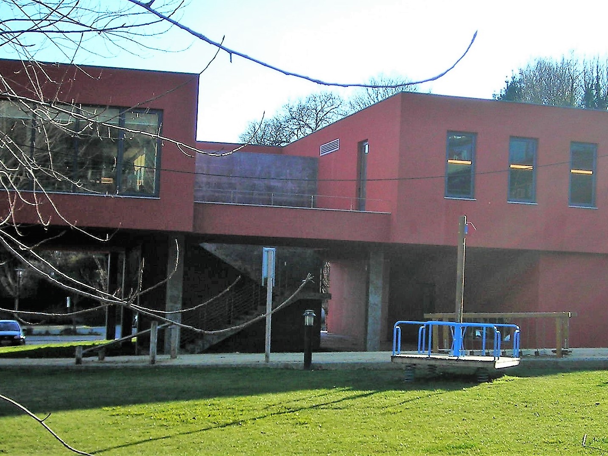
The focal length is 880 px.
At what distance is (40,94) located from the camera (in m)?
4.98

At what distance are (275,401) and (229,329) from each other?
736 centimetres

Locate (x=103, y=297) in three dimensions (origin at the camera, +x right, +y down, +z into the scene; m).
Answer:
(-0.93, 0.33, 4.21)

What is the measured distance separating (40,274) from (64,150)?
13.8m

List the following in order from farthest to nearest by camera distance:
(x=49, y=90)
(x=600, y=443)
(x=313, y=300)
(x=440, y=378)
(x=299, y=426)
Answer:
(x=313, y=300) > (x=49, y=90) > (x=440, y=378) > (x=299, y=426) > (x=600, y=443)

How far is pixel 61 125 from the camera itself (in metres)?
4.77

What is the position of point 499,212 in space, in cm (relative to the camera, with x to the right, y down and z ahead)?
(543, -43, 2422)

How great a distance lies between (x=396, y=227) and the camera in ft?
77.5

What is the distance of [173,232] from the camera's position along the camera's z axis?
22.7 m

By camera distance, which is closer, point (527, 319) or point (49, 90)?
point (49, 90)

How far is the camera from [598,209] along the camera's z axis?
2497cm

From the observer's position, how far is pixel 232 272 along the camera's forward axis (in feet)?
93.2

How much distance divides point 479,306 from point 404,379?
614 inches

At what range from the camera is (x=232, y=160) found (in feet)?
97.5

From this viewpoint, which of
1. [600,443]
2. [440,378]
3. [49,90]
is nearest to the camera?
[600,443]

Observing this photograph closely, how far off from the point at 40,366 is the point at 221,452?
937 centimetres

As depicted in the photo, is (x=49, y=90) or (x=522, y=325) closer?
(x=49, y=90)

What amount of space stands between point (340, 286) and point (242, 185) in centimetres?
834

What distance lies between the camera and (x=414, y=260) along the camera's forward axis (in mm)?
30522

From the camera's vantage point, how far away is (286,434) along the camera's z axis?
1008cm

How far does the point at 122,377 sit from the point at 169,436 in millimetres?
5628

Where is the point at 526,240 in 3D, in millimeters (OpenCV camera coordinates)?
(6264, 365, 24389)

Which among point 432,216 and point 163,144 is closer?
point 163,144
